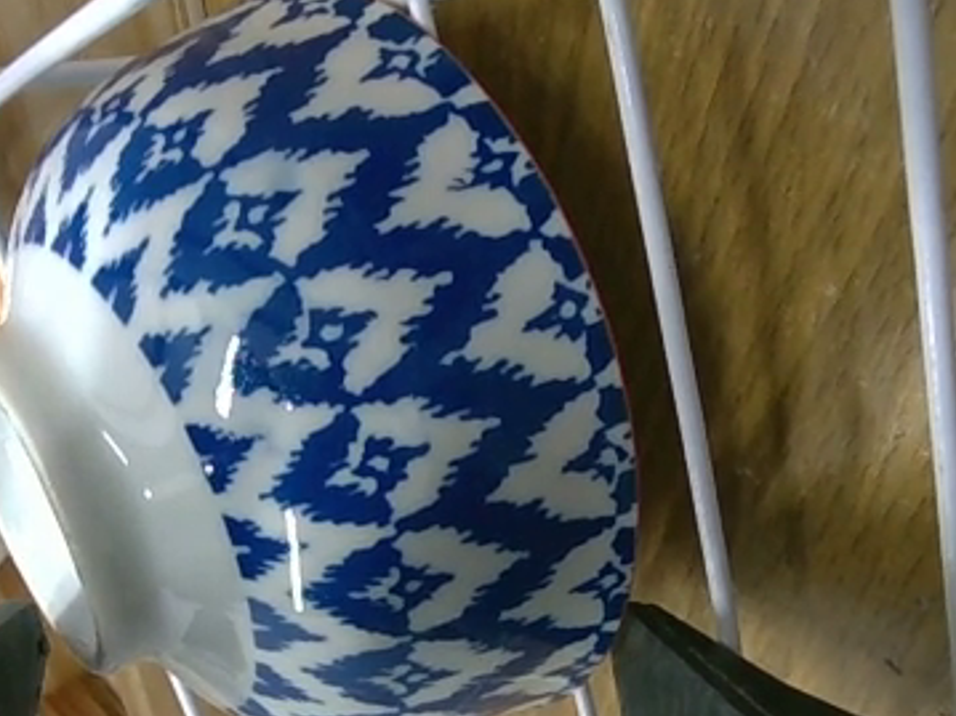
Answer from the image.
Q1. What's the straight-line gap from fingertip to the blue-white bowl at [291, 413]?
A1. 47 mm

